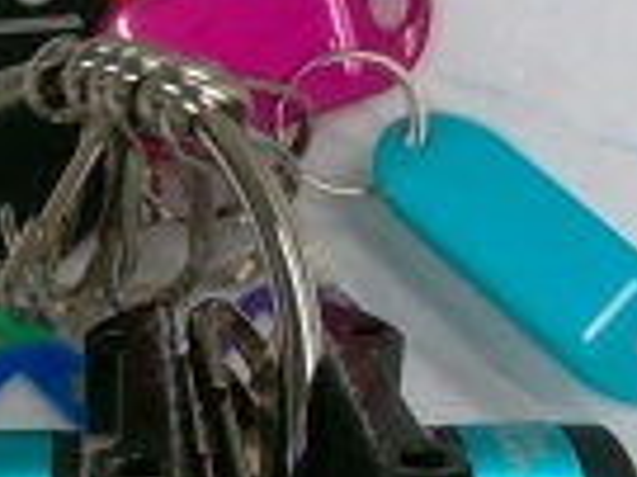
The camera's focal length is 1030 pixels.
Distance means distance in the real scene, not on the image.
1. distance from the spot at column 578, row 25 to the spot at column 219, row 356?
7.8 cm.
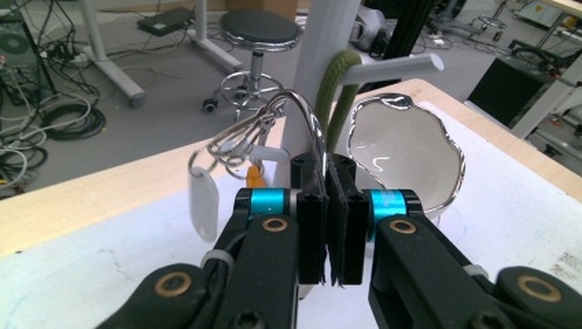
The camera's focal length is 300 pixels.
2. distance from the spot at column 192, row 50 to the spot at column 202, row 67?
22.7 cm.
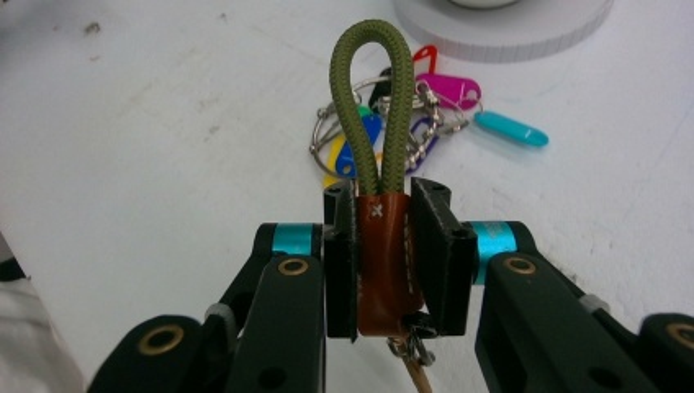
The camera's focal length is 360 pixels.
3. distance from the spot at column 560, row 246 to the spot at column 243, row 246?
18.5 cm.
